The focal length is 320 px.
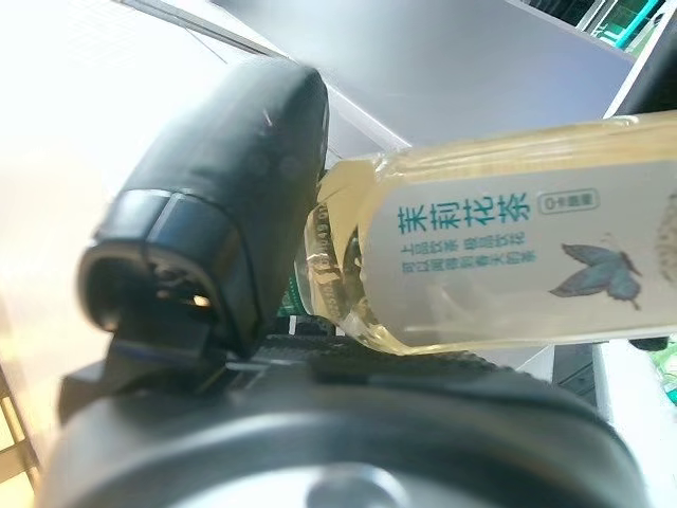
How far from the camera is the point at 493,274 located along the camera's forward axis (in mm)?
79

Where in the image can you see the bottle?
[497,255]

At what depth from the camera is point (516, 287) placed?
0.261 ft

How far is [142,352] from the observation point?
0.05 metres
